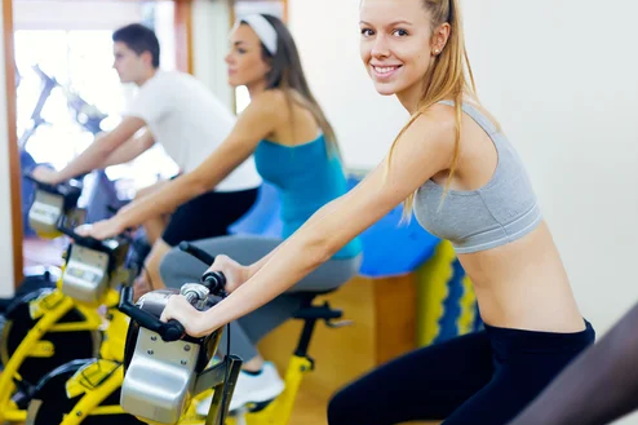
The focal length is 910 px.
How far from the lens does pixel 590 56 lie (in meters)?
3.30

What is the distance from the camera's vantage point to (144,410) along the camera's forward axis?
1733 millimetres

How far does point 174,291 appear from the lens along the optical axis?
1.92 m

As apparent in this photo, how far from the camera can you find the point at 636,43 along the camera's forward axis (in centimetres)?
314

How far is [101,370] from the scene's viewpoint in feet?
8.26

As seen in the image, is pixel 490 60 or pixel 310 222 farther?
pixel 490 60

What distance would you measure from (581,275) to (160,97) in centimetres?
173

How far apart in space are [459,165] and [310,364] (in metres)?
1.16

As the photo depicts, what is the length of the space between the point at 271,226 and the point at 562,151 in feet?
5.23

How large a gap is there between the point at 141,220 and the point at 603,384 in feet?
6.45

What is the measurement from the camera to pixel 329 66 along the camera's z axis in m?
4.73

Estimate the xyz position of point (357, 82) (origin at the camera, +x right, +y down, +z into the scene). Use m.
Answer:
(0.19, -0.65, 4.53)

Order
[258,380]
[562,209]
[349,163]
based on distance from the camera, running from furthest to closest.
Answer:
[349,163], [562,209], [258,380]

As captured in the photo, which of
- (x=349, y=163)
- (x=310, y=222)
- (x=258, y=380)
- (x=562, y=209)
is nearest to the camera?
(x=310, y=222)

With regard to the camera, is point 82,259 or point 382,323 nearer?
point 82,259

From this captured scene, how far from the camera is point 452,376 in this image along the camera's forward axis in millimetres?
1790

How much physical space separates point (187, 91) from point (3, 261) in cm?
202

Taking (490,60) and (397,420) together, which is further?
(490,60)

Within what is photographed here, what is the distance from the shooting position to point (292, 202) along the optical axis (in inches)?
109

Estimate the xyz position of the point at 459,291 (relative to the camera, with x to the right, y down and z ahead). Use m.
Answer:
(0.58, 0.33, 3.80)

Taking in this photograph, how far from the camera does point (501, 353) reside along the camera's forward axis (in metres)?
1.65

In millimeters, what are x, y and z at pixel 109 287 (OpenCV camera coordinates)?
(-670, 239, 2920)

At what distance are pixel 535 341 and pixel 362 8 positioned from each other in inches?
26.9
